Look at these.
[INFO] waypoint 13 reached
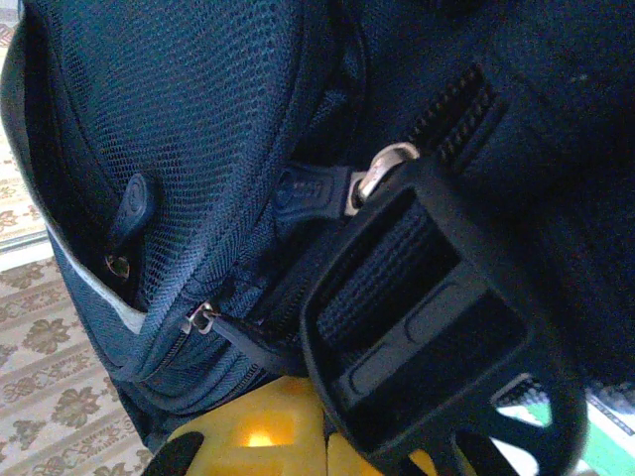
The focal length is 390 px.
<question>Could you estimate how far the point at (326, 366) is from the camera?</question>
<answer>The camera is 65 millimeters from the point at (326, 366).</answer>
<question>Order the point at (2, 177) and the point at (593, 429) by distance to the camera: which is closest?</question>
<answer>That would be the point at (593, 429).</answer>
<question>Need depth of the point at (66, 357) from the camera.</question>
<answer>Roughly 691 millimeters from the viewpoint.</answer>
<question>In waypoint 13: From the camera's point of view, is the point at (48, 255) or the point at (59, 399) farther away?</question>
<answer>I think the point at (48, 255).</answer>
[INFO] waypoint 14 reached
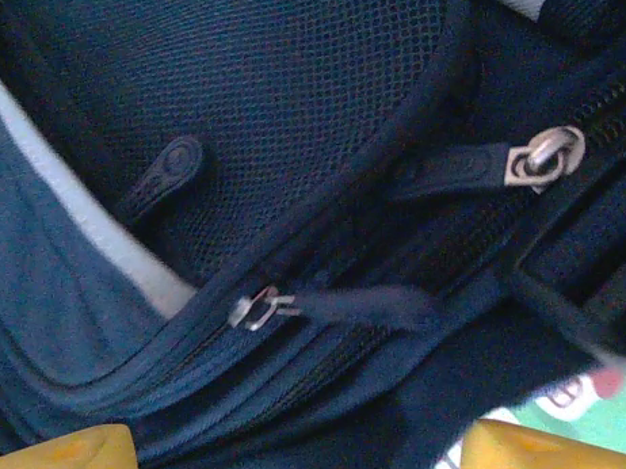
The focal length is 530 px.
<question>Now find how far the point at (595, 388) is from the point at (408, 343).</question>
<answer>Estimated: 82 millimeters.</answer>
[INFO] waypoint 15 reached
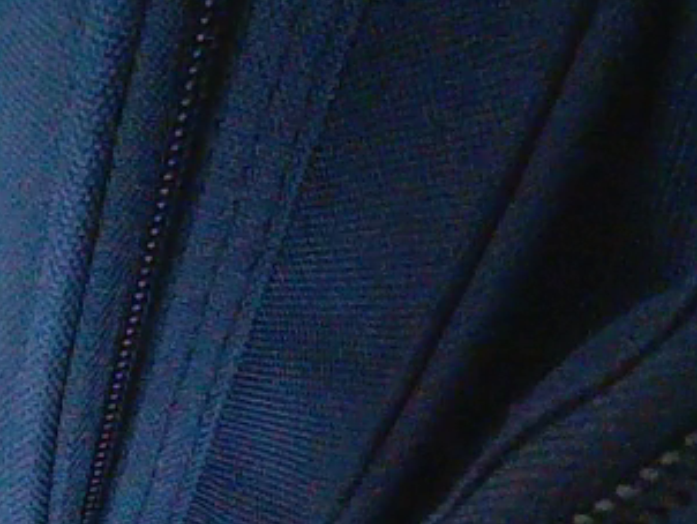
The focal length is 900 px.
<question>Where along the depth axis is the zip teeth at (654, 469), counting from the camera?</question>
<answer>I'd estimate 63 millimeters.</answer>
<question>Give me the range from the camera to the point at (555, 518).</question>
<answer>Estimated at 66 millimeters.</answer>
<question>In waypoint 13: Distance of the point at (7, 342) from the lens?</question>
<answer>Somewhere near 669 millimeters.</answer>
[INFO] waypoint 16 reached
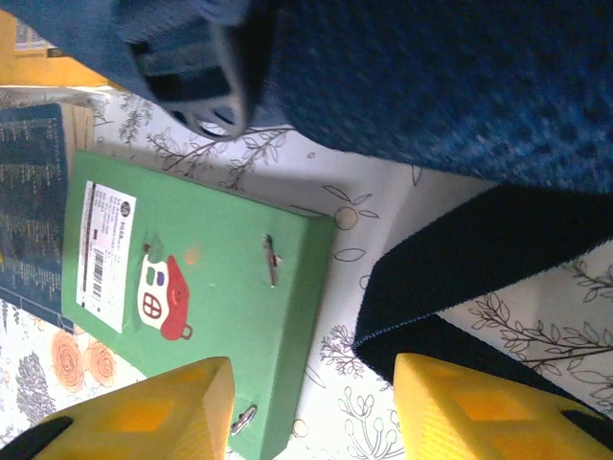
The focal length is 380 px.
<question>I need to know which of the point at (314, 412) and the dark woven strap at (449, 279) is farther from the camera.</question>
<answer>The point at (314, 412) is the farther one.</answer>
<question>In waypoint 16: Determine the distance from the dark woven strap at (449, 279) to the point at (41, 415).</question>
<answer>About 293 millimeters.</answer>
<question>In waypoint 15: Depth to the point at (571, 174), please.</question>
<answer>Its depth is about 74 millimeters.</answer>
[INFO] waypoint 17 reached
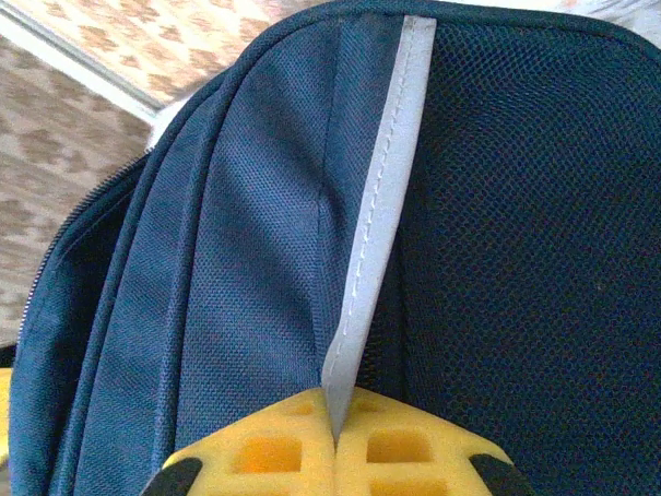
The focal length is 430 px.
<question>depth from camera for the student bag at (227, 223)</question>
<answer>That's 117 millimeters.</answer>
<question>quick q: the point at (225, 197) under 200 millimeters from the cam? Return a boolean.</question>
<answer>true</answer>
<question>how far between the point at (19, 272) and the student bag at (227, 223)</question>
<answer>802 millimeters</answer>
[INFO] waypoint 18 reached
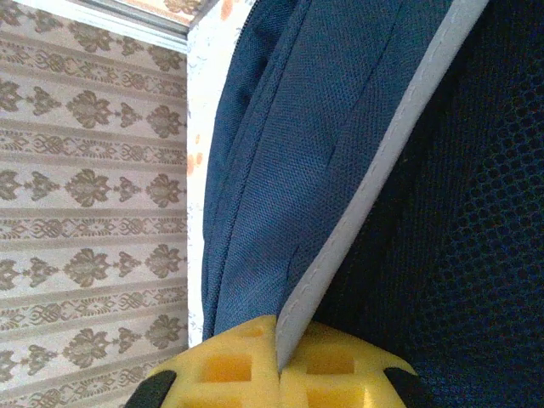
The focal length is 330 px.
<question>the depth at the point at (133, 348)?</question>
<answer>Close to 626 millimeters.</answer>
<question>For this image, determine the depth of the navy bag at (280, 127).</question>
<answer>Estimated at 103 millimeters.</answer>
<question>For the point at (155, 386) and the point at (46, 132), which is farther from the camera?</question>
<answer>It's the point at (46, 132).</answer>
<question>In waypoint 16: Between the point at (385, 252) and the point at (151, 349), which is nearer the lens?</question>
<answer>The point at (385, 252) is the nearer one.</answer>
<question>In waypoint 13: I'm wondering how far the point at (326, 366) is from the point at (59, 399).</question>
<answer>About 784 millimeters, straight-line.</answer>
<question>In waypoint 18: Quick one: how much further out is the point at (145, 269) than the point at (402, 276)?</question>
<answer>Looks like 557 millimeters.</answer>
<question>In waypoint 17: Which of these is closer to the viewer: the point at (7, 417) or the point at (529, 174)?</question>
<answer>Closer: the point at (529, 174)</answer>
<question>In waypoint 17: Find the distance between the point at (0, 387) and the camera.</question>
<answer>Estimated at 191 millimeters.</answer>
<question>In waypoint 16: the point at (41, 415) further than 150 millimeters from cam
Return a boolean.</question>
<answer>true</answer>
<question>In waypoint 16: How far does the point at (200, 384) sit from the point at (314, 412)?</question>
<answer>Close to 74 millimeters.</answer>
